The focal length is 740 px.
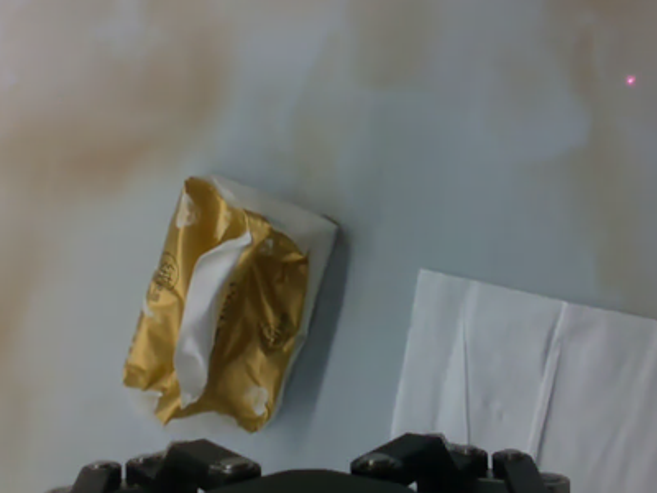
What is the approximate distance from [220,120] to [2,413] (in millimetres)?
230

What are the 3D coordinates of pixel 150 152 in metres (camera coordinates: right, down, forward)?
(-0.107, -0.057, 0.444)

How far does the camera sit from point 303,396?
45.1 centimetres

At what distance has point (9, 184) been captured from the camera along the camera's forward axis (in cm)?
45.3

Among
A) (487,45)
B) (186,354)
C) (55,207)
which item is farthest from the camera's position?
(55,207)

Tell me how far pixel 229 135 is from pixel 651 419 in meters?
0.30

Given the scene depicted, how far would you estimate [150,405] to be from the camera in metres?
0.46

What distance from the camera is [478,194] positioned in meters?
0.43

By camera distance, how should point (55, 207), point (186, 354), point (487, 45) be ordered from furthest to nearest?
point (55, 207) → point (487, 45) → point (186, 354)

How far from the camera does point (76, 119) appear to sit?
446 mm

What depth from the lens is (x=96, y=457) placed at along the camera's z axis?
1.527 ft

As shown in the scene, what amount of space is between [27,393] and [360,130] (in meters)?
0.26

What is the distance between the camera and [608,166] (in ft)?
1.39

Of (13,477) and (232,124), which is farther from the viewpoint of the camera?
(13,477)

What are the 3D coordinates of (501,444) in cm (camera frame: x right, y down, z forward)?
(10.3, 11.7, 44.4)

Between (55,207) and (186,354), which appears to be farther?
(55,207)

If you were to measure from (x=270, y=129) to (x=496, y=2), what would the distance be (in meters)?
0.15

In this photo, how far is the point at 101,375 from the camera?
0.46m

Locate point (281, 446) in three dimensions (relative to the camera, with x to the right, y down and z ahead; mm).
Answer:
(-29, 122, 456)

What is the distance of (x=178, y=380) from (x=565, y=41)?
286mm

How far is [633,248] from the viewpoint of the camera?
428 mm

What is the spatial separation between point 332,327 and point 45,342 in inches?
7.08
